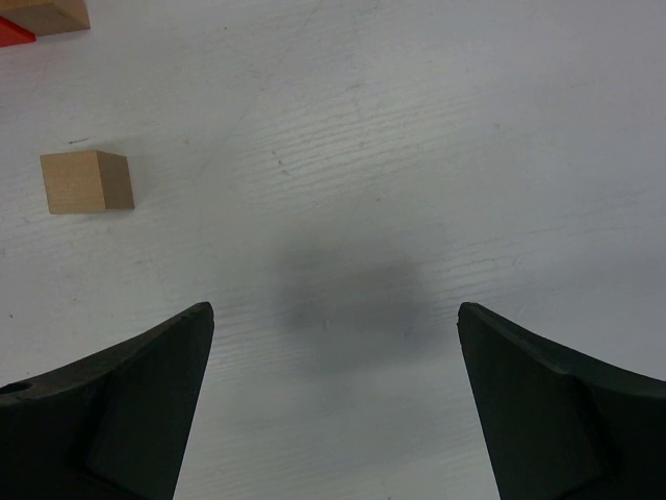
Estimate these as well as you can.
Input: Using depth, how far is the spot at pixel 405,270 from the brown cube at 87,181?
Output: 14.2 centimetres or so.
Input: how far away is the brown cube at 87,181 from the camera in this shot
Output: Maybe 16.7 centimetres.
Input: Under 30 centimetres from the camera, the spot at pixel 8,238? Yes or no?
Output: yes
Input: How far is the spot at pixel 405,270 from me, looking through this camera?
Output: That's 19.1 centimetres.
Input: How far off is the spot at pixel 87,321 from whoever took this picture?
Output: Roughly 19.9 centimetres from the viewpoint.
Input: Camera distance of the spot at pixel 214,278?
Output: I'd say 19.5 centimetres.
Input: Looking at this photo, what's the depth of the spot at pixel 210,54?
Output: The spot at pixel 210,54 sits about 18.3 centimetres away.
